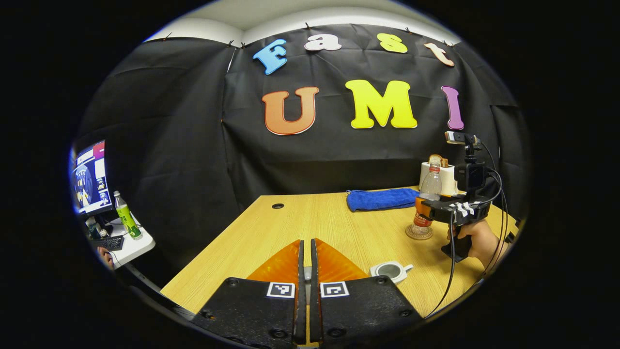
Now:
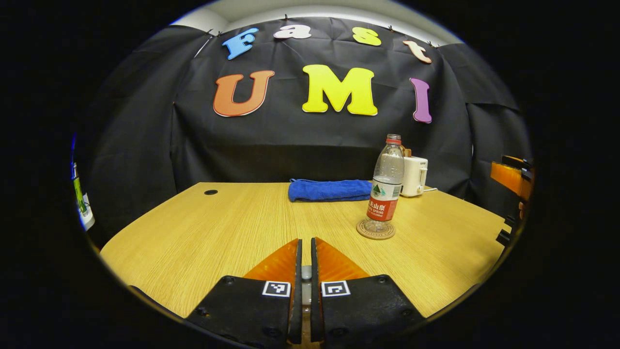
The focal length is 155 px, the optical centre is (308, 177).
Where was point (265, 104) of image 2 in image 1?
[316, 122]
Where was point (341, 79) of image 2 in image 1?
[382, 94]
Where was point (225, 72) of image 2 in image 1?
[268, 89]
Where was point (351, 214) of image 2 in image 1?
[401, 220]
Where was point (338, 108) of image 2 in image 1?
[383, 123]
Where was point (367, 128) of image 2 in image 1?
[409, 140]
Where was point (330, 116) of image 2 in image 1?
[376, 131]
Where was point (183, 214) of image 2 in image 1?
[262, 229]
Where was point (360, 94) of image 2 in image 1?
[400, 108]
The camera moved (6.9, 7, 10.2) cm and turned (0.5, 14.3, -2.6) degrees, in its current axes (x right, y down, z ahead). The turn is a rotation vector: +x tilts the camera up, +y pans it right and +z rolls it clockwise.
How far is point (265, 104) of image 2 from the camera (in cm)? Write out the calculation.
Same point in image 1: (316, 122)
Lens distortion: too large to triangulate
Estimated depth ≈ 60.2 cm
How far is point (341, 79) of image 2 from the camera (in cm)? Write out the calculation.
Same point in image 1: (382, 94)
Lens distortion: too large to triangulate
Estimated depth ≈ 57.5 cm
